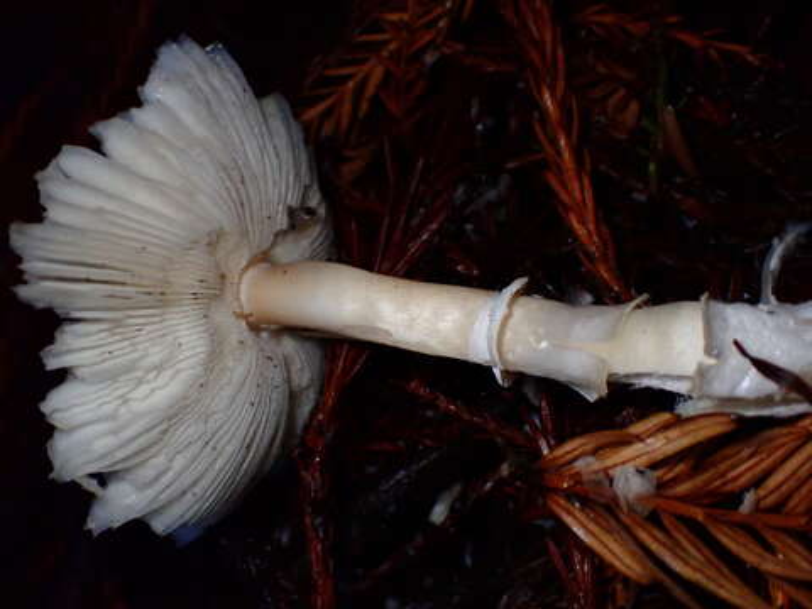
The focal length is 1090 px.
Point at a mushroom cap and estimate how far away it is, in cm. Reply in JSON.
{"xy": [175, 293], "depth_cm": 11.9}
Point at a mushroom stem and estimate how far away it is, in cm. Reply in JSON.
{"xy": [474, 320], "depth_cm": 12.0}
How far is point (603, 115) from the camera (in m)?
0.15
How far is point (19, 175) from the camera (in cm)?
14.7
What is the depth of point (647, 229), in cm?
14.3
